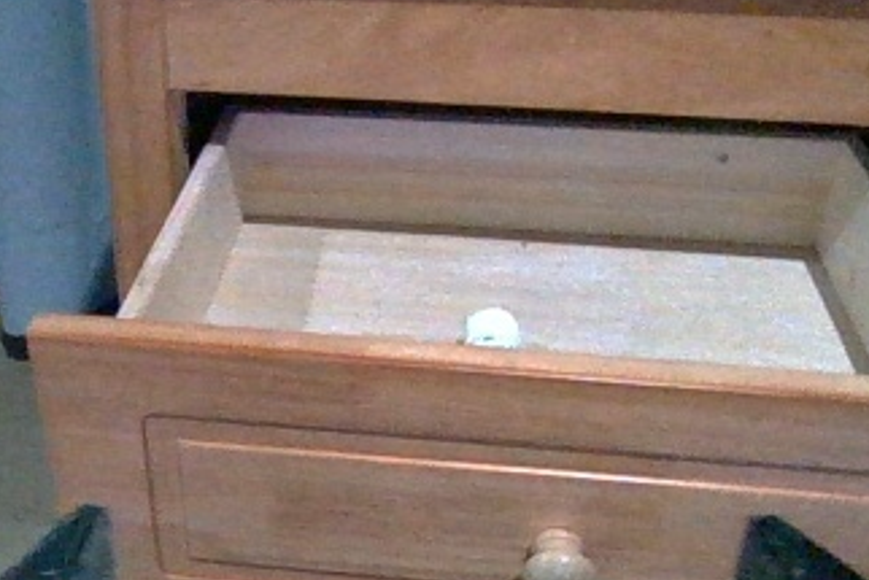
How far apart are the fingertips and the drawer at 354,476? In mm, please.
277
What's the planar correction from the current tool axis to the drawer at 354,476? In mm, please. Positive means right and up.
2, -165
